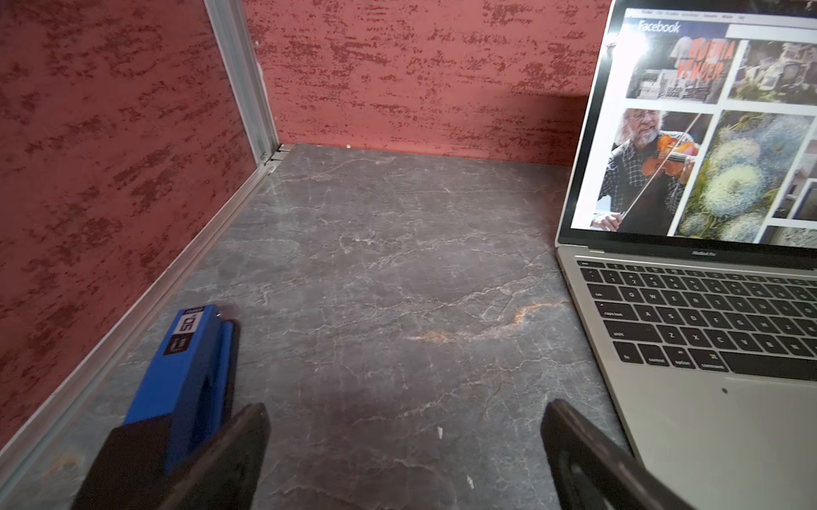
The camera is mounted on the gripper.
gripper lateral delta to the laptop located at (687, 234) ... 29 centimeters to the right
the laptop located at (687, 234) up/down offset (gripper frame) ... 3 centimeters down
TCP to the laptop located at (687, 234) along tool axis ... 21 centimeters
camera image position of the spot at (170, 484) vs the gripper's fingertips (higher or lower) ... lower
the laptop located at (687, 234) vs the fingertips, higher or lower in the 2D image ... higher
